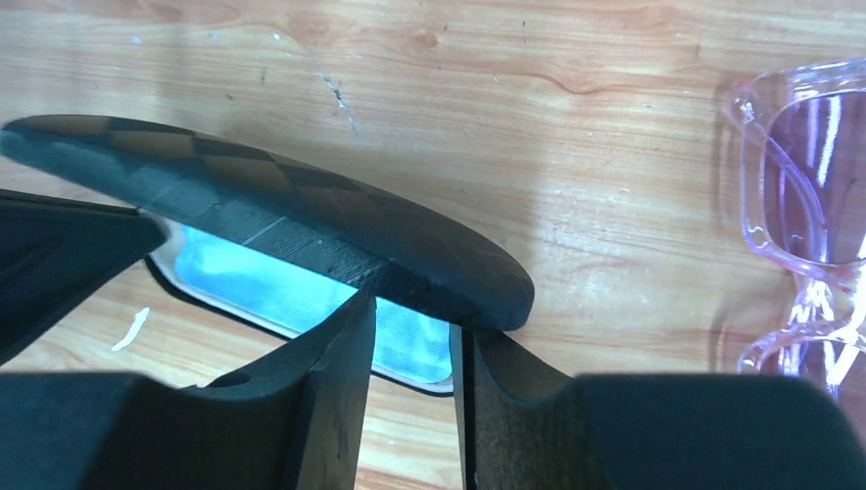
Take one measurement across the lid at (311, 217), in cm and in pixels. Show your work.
Actual size ≈ 16.0 cm
Edges: (39, 116), (532, 300)
Size in pixels = √((532 - 39)² + (300 - 116)²) = 526 px
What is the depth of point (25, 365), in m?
0.241
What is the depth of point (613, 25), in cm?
15.6
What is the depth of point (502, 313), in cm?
12.2
